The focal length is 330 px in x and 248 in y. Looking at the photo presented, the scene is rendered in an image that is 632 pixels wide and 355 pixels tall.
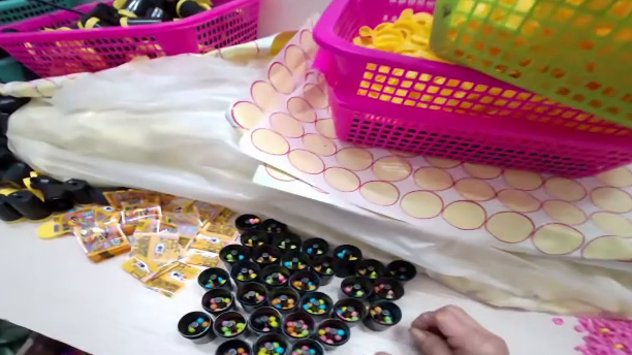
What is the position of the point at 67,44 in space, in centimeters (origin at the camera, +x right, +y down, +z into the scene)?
(-30.0, -20.7, 42.8)

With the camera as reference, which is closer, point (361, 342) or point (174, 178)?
point (361, 342)

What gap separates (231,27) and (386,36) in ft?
0.654

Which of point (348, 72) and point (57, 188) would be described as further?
point (57, 188)

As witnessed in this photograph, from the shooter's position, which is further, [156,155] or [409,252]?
[156,155]

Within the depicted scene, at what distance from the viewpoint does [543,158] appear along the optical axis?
1.113 ft

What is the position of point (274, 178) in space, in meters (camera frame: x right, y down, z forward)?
(-0.040, 0.003, 0.318)

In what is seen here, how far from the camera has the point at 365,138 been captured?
36.3cm

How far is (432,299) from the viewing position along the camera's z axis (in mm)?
345

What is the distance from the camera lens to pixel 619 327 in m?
0.325

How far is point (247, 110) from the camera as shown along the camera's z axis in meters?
0.339

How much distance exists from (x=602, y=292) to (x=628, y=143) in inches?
7.68

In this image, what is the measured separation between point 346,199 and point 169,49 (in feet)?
0.990

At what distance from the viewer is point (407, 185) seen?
0.352 m

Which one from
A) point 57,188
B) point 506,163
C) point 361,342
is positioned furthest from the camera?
point 57,188

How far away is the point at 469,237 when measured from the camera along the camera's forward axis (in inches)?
12.54

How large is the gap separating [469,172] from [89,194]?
457mm

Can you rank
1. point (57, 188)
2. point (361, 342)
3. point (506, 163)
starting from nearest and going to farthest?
point (361, 342) → point (506, 163) → point (57, 188)

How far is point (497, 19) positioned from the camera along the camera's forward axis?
22.0cm

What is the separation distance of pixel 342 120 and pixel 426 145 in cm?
9.0

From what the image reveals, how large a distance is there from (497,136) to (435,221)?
113 millimetres

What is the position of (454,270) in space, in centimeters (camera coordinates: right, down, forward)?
(14.0, 12.5, 32.3)

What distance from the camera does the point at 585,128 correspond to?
29.5cm
